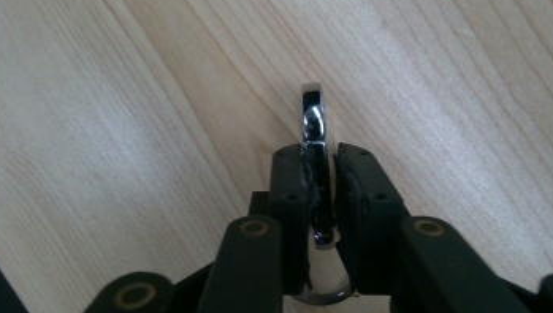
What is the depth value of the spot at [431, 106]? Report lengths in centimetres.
About 10.7 cm

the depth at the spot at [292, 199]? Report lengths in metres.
About 0.073 m

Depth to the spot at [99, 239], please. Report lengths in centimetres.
About 12.0 cm

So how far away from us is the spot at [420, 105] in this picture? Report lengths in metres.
About 0.108 m

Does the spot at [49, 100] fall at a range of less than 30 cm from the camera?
Yep

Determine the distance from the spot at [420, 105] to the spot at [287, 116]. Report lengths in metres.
About 0.043 m

